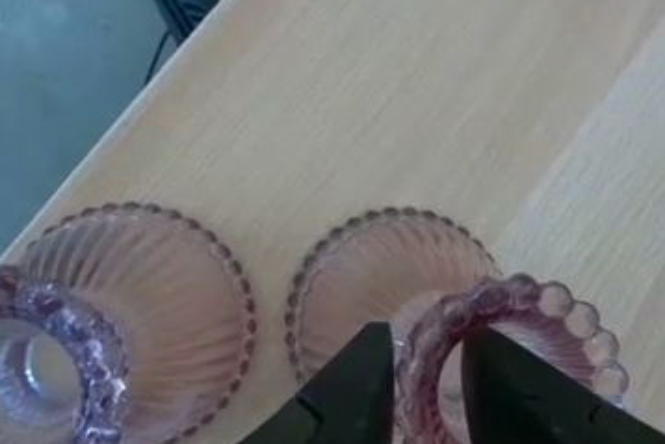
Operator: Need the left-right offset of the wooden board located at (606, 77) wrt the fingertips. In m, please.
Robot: 0.065 m right.
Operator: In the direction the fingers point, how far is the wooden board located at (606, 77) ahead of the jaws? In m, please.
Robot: ~0.105 m.
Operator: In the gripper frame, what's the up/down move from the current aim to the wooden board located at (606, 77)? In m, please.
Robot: 0.040 m up.
